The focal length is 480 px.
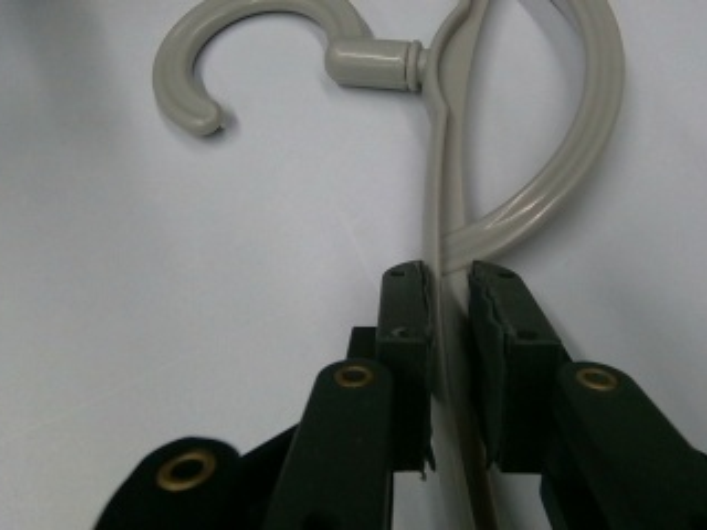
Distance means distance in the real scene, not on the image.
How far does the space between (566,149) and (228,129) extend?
0.10 metres

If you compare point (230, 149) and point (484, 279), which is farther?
point (230, 149)

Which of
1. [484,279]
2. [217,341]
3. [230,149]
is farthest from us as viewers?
[230,149]

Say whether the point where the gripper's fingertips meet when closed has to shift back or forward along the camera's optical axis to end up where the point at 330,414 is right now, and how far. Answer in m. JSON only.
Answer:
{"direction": "back", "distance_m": 0.050}

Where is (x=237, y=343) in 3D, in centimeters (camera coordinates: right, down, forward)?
(-2.9, 2.0, 12.5)

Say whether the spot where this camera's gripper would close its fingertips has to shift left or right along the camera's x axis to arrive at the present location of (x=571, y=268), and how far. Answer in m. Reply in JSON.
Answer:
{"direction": "right", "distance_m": 0.032}

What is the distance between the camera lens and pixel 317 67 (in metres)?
0.16

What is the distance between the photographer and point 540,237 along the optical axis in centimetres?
10.8

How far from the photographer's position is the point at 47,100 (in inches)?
6.53

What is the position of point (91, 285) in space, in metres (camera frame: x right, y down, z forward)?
(-0.070, 0.006, 0.137)

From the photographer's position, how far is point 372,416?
6.1cm

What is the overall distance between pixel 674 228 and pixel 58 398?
16.4cm

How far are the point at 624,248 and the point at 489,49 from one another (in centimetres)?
7.5

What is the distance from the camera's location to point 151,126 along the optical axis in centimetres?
15.6

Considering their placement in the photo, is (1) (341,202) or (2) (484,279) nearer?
(2) (484,279)

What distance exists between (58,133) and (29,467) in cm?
9.9

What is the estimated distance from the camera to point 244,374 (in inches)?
4.78

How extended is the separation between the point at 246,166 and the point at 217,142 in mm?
14

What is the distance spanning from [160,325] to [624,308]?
0.12 metres

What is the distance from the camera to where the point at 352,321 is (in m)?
0.12

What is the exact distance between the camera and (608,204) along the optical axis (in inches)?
4.48

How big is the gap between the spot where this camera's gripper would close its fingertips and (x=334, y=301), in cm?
2.8

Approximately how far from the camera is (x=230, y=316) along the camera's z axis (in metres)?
0.13

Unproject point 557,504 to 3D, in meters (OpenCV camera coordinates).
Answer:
(0.029, 0.034, 0.065)

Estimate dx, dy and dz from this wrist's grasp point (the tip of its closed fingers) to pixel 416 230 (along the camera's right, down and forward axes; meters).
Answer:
(-0.005, -0.015, 0.002)

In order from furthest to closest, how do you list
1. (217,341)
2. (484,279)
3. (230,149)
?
(230,149) → (217,341) → (484,279)

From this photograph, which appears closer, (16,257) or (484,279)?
(484,279)
